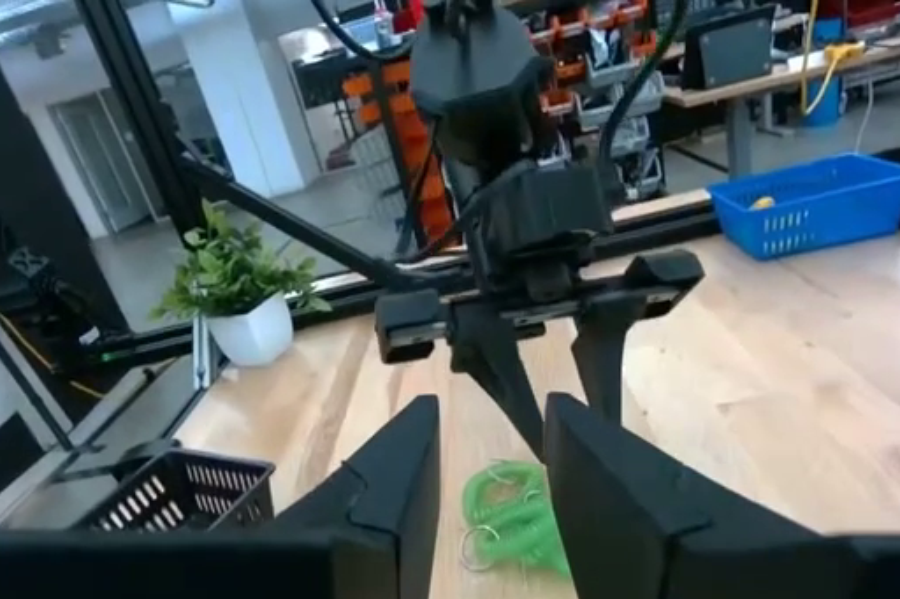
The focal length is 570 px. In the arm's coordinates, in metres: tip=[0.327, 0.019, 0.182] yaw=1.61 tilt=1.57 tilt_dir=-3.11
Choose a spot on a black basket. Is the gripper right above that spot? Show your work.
Black basket: at (194, 490)
Going straight down, the gripper lands: below the picture
Gap right in the picture: about -0.229 m
Gap up in the picture: about 0.244 m
Picture right, in the arm's axes = (cos(yaw), sin(yaw)) = (cos(1.61), sin(1.61)) = (-0.039, 0.999)
Picture up, in the arm's axes = (-sin(yaw), cos(yaw)) = (-0.999, -0.039)
Move = gap right * picture right + gap up * picture up = -0.229 * (-0.039, 0.999) + 0.244 * (-0.999, -0.039) = (-0.235, -0.238) m
Goal = tip + move = (0.327, 0.019) + (-0.235, -0.238) = (0.092, -0.219) m
Length of the move = sqrt((-0.235)^2 + (-0.238)^2) = 0.334 m
Lined up (within 0.02 m)? 0.334 >= 0.02, so no
